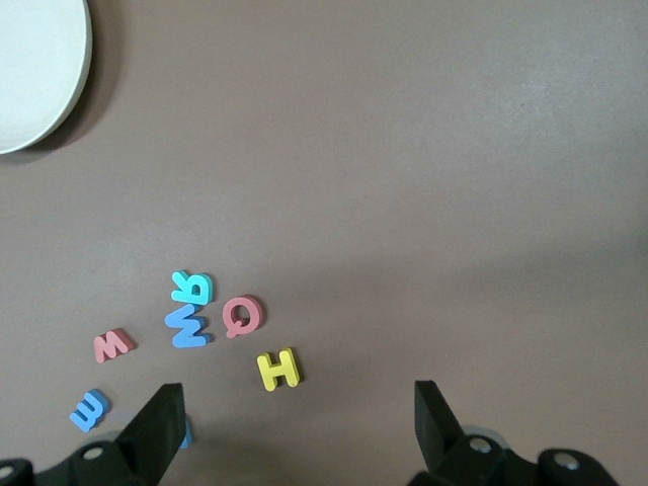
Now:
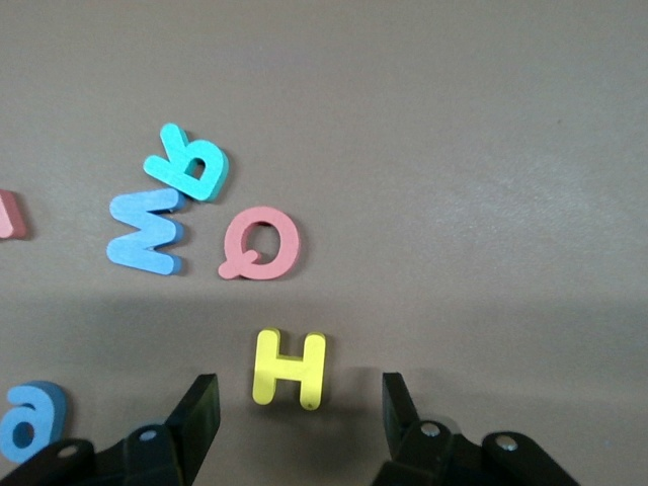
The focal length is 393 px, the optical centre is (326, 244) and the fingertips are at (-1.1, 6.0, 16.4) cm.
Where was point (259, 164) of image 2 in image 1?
[226, 276]
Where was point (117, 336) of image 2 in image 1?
[194, 381]
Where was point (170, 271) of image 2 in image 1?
[205, 343]
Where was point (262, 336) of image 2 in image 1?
[259, 359]
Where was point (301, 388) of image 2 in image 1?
[286, 377]
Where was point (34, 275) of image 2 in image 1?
[146, 364]
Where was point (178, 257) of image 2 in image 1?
[207, 334]
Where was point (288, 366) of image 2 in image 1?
[276, 369]
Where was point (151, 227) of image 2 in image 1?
[187, 325]
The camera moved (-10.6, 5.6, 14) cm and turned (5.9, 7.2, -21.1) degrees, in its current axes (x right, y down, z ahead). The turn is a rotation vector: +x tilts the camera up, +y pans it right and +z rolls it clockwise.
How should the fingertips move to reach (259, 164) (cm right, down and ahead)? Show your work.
In image 1: (226, 276)
Lens distortion: small
With the camera's turn undone = (226, 276) rotated by (-5.9, -7.2, 21.1) degrees = (159, 269)
Parallax in y = 269 - 164 = 105 px
Pixels from centre = 269 - 244 = 25 px
Depth = (focal length · move down - pixels from centre · move ahead) / parallax = (393 · 5.6 - 25 · 14) / 105 = (2200.8 - 350) / 105 = 1850.8 / 105 = 17.6 cm
Right of the camera = (x - centre x) · depth / focal length = (259 - 326) · 17.6 / 393 = -3.0 cm
Down from the camera = (y - centre y) · depth / focal length = (164 - 244) · 17.6 / 393 = -3.6 cm
From the fingertips = (right, down, depth) - fingertips = (-3.0, -3.6, 17.6) - (-1.1, 6.0, 16.4) = (-1.9, -9.6, 1.2) cm
Is that point where the fingertips would close? no
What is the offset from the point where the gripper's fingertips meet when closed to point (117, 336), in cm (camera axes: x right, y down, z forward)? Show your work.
In image 1: (194, 381)
Lens distortion: small
With the camera's turn undone = (194, 381) rotated by (-5.9, -7.2, 21.1) degrees = (78, 364)
Parallax in x = 78 - 117 = -39 px
Pixels from centre = 78 - 326 = -248 px
Depth = (focal length · move right - pixels from centre · move ahead) / parallax = (393 · (-10.6) - (-248) · 14) / (-39) = (-4165.8 - (-3472)) / (-39) = -693.8 / (-39) = 17.8 cm
Right of the camera = (x - centre x) · depth / focal length = (117 - 326) · 17.8 / 393 = -9.5 cm
Down from the camera = (y - centre y) · depth / focal length = (336 - 244) · 17.8 / 393 = 4.2 cm
From the fingertips = (right, down, depth) - fingertips = (-9.5, 4.2, 17.8) - (-1.1, 6.0, 16.4) = (-8.4, -1.8, 1.4) cm
Is that point where the fingertips would close? no
